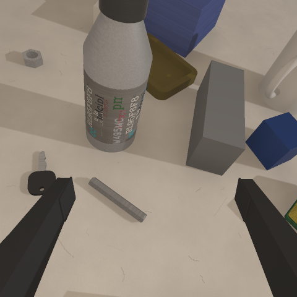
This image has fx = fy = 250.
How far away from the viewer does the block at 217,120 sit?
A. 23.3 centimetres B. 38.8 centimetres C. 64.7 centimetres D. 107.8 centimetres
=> A
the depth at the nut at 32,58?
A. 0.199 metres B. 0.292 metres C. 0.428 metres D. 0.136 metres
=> B
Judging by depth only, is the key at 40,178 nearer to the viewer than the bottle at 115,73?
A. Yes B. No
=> B
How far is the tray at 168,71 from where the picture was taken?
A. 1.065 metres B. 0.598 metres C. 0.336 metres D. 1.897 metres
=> C
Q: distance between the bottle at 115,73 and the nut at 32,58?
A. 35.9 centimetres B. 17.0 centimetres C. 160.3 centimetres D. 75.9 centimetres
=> B
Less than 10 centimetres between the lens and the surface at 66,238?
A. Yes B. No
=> B
